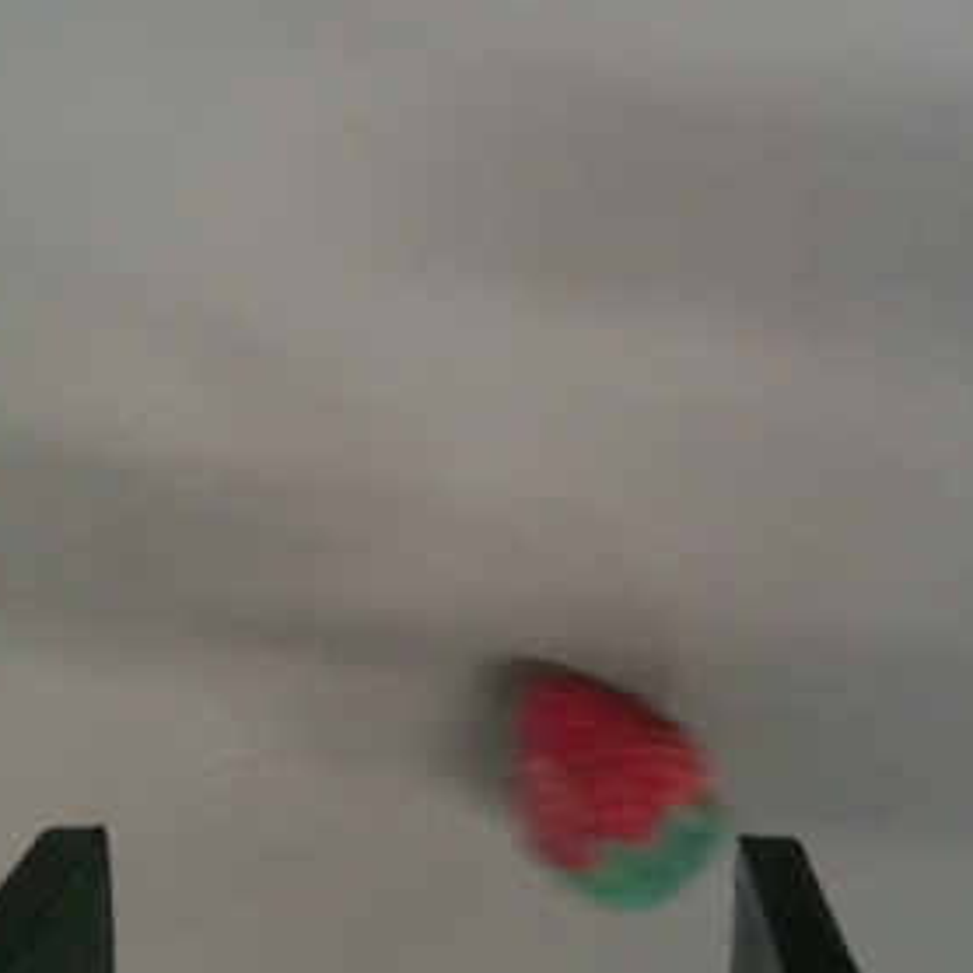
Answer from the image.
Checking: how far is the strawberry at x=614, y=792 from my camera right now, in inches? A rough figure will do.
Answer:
8 in
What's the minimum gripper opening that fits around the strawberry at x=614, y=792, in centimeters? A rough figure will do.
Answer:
4 cm
